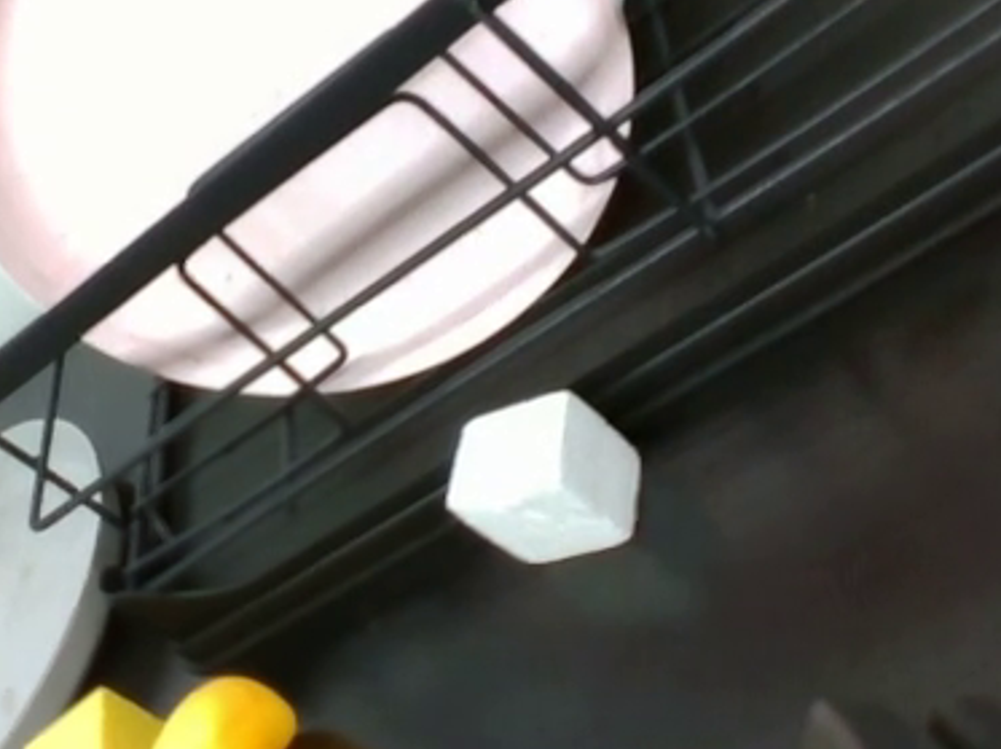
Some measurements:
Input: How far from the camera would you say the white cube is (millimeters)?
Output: 407 millimeters
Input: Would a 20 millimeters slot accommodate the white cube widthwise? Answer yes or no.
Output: No
